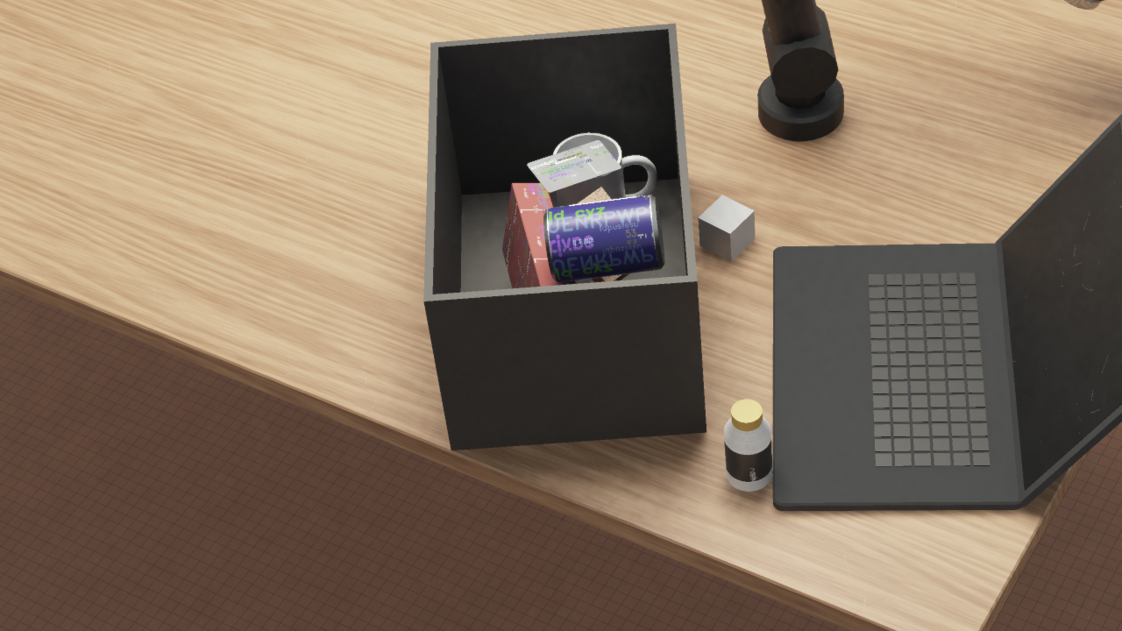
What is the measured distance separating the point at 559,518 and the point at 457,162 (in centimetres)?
100.7

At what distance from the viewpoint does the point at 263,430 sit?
369.2cm

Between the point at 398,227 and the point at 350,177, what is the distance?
105 mm

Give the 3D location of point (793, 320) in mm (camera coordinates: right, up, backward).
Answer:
(243, -5, -2490)

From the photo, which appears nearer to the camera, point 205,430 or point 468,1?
point 468,1

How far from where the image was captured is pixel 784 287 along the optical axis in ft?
8.28

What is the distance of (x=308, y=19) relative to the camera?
2.92 m

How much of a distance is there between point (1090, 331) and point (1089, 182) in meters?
0.19

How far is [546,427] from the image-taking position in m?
2.40

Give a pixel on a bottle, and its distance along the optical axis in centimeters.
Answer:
[748, 447], 230.6 centimeters

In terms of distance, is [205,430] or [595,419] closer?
[595,419]

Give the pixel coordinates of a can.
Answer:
[604,238]

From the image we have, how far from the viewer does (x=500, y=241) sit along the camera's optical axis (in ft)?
8.60

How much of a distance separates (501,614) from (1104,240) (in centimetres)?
133.6

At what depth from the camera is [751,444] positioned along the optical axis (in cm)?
230.5

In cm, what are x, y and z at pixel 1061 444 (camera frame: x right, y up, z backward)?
(47.6, -12.3, -227.0)

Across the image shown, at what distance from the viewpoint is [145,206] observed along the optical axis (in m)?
2.71

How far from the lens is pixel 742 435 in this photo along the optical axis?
7.555 feet

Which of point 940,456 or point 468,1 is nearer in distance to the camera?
point 940,456
